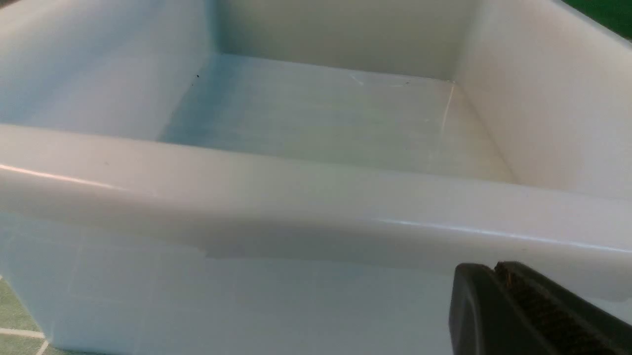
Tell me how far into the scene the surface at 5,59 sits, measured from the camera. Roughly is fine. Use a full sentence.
Looking through the camera, the surface at 5,59 is about 9 in away.
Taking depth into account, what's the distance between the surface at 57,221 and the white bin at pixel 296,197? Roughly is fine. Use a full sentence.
The white bin at pixel 296,197 lies at a distance from the surface at 57,221 of about 3 in.
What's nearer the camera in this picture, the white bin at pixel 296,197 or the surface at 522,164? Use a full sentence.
Weighing the white bin at pixel 296,197 against the surface at 522,164 for camera distance, the nearer is the white bin at pixel 296,197.
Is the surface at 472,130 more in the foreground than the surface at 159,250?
No
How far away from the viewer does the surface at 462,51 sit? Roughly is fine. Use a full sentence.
Looking through the camera, the surface at 462,51 is about 22 in away.
